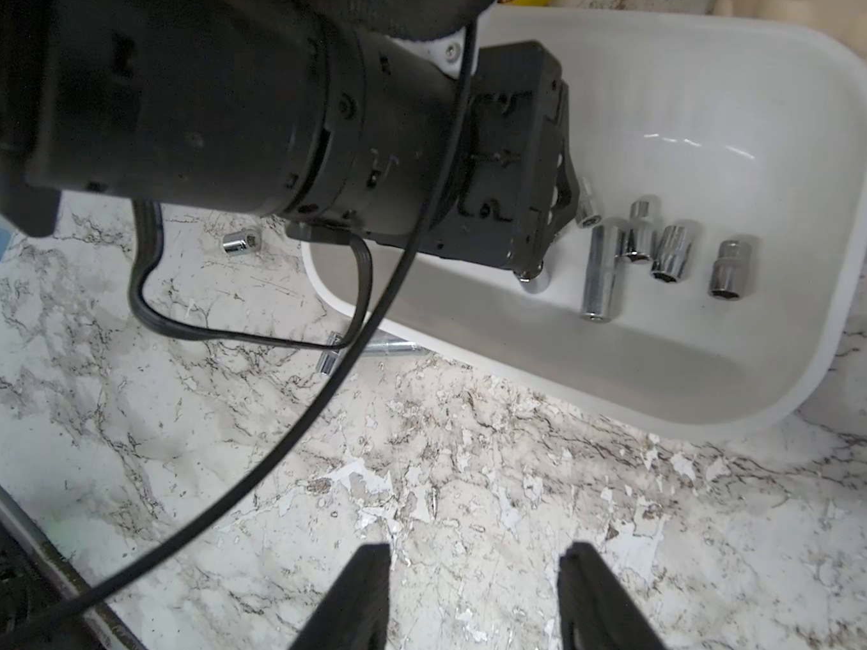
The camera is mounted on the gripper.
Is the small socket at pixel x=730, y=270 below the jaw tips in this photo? No
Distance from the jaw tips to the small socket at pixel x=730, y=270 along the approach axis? 5.4 inches
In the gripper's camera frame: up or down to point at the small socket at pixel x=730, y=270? Up
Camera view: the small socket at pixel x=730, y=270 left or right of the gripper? Right
